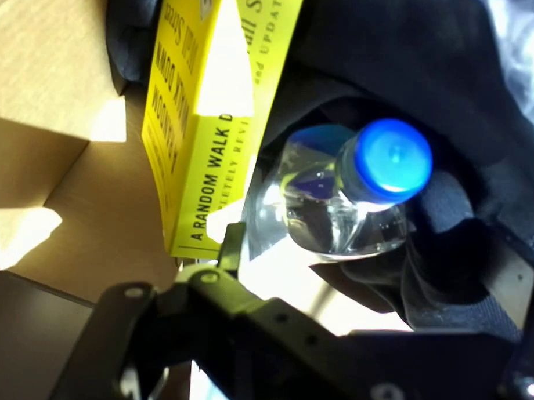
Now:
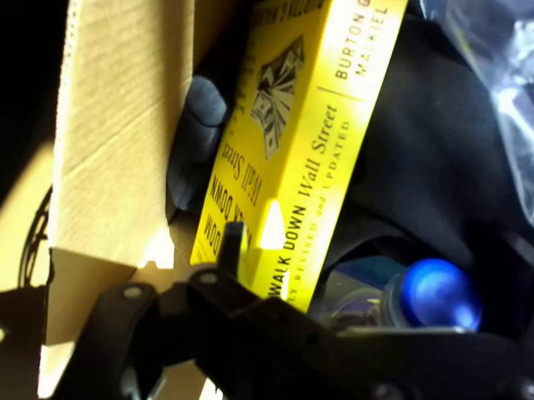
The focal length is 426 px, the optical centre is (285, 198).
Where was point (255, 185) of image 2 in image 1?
[192, 50]
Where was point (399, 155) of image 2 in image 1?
[342, 15]
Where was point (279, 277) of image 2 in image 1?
[219, 149]
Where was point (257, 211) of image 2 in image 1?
[194, 79]
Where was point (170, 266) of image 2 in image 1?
[123, 140]
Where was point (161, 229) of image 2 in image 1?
[109, 102]
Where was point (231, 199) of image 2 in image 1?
[173, 67]
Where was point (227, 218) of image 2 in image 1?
[170, 89]
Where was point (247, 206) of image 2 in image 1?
[186, 74]
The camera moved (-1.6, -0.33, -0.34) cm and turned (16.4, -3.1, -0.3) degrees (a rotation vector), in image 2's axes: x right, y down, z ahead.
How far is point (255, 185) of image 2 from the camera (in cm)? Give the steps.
Same point in image 1: (192, 50)
Lens distortion: small
Without the rotation = (192, 50) rotated by (-16.4, 3.1, 0.3) degrees = (221, 178)
Parallax in x = 221 - 255 = -34 px
Pixels from centre = 221 - 285 = -64 px
Depth = (focal length × move right - pixels from centre × move ahead) / parallax = (426 × (-1.6) - (-64) × (-0.34)) / (-34) = (-681.6 - 21.76) / (-34) = -703.36 / (-34) = 20.7 cm
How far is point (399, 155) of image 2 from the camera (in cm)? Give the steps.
Same point in image 1: (342, 15)
Lens distortion: small
Without the rotation = (342, 15) rotated by (-16.4, 3.1, 0.3) degrees = (361, 146)
Parallax in x = 361 - 399 = -38 px
Pixels from centre = 361 - 285 = 76 px
Depth = (focal length × move right - pixels from centre × move ahead) / parallax = (426 × (-1.6) - 76 × (-0.34)) / (-38) = (-681.6 - (-25.84)) / (-38) = -655.76 / (-38) = 17.3 cm
